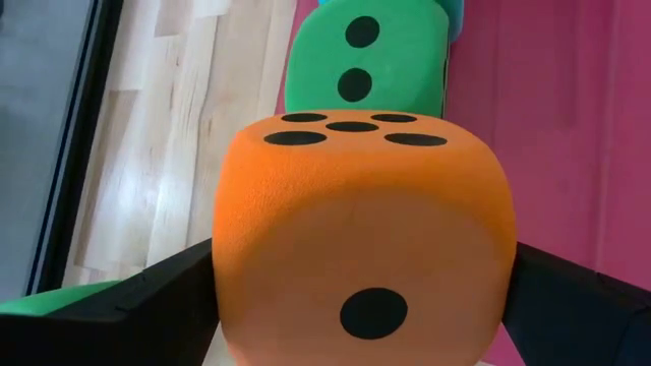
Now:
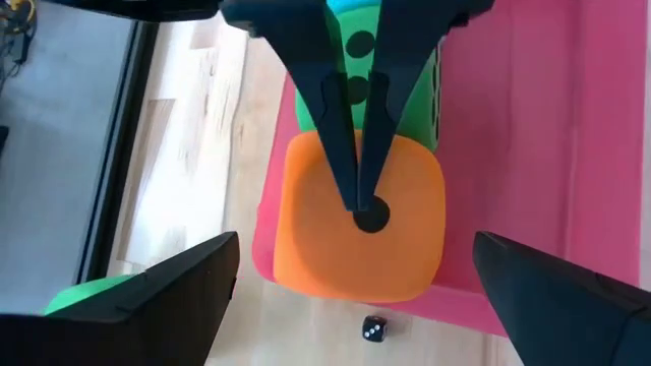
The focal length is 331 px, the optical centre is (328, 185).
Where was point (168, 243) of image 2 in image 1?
[130, 247]
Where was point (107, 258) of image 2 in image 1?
[61, 267]
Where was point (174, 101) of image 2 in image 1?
[137, 93]
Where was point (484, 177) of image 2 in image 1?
hidden
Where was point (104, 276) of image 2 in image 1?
[59, 285]
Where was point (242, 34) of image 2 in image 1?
[212, 18]
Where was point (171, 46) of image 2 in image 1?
[134, 32]
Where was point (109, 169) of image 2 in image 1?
[64, 166]
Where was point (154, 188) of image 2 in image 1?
[115, 188]
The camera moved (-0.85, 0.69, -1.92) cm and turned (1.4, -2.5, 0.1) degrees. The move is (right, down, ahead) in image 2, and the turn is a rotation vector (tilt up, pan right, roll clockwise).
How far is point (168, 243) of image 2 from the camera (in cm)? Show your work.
In image 1: (130, 247)
Lens distortion: small
Without the rotation = (130, 247) rotated by (-1.4, 2.5, -0.1) degrees = (148, 254)
Shift in x = 148 - 168 = -20 px
Pixels from centre = 148 - 328 = -180 px
Depth = (focal length × move right - pixels from centre × move ahead) / shift = (331 × (-0.85) - (-180) × (-1.92)) / (-20) = (-281.35 - 345.6) / (-20) = -626.95 / (-20) = 31.3 cm
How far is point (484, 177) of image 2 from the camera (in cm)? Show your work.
In image 1: hidden, so can't triangulate
Estimated depth ≈ 22.2 cm
